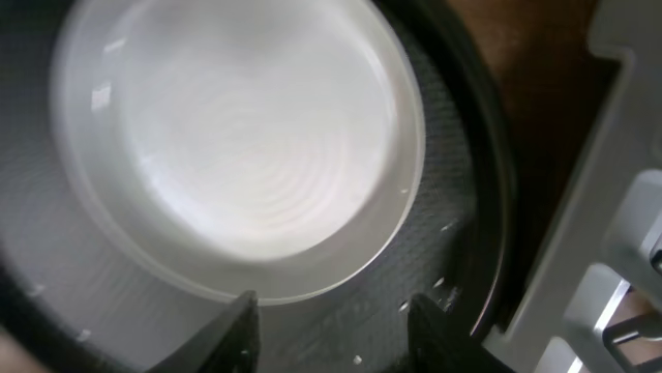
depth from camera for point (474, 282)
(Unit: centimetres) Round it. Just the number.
20
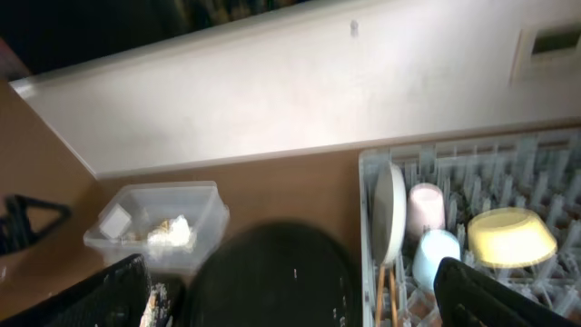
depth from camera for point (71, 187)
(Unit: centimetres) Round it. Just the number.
107
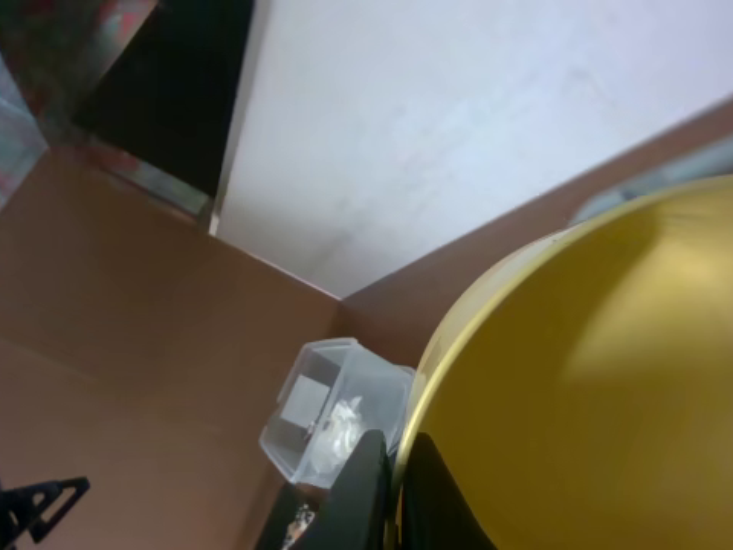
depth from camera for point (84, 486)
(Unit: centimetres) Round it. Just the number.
61
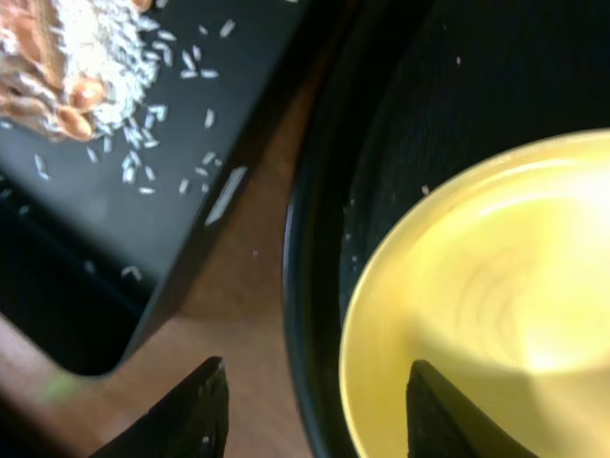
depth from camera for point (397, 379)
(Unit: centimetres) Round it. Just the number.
13
